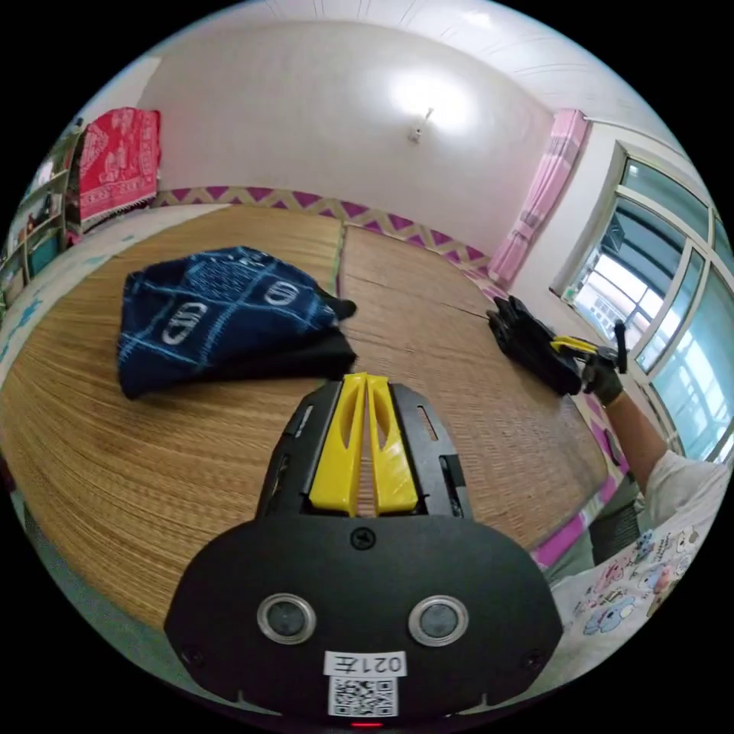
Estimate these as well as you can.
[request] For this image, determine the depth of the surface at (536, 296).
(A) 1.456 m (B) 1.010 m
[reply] (A) 1.456 m
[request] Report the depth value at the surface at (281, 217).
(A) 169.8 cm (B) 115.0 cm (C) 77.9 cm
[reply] (B) 115.0 cm
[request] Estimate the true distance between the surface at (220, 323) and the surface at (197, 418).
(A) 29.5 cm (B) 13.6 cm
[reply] (B) 13.6 cm
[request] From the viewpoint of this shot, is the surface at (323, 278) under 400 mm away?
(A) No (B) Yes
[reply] (A) No
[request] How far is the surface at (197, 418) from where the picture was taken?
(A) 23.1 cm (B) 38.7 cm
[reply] (A) 23.1 cm
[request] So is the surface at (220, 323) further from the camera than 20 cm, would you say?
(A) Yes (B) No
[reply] (A) Yes
